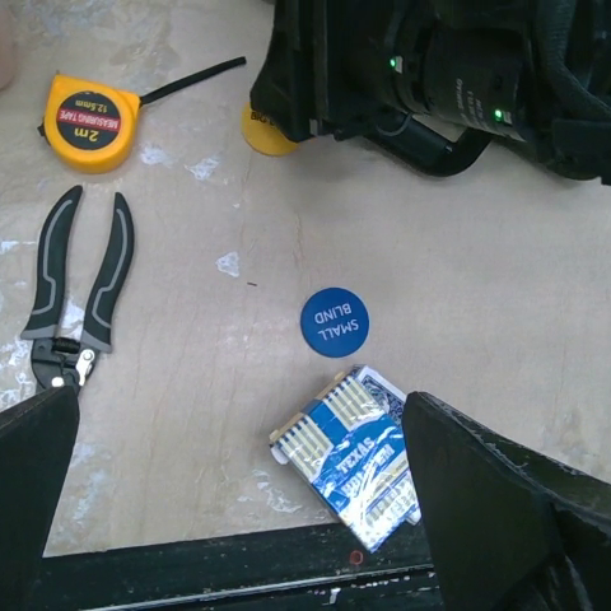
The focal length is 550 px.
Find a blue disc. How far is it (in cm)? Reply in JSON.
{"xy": [332, 315], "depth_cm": 38.6}
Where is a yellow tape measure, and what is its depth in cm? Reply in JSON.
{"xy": [92, 111], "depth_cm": 35.4}
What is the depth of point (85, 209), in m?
0.37
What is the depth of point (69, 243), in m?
0.36
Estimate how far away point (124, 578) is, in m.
0.35
